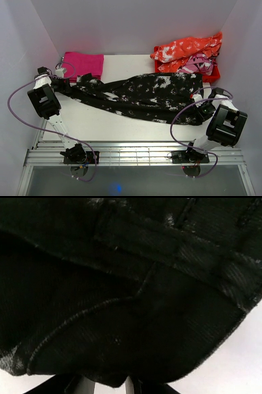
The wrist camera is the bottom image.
The dark waistband at (108, 259) has a depth from the camera of 0.108 m.
In this image, the depth of the surface at (148, 201) is roughly 0.105 m.
The 3D distance between the dark waistband at (108, 259) and the surface at (146, 342) comes to 0.038 m.
The surface at (137, 300) sits 0.111 m from the camera.
Looking through the camera, the surface at (71, 284) is about 0.110 m away.
The real-world distance between the surface at (71, 284) and the surface at (30, 273) is approximately 0.017 m.
The photo places the surface at (30, 273) at a depth of 0.107 m.
The distance between the lens and the surface at (75, 254) is 0.107 m.
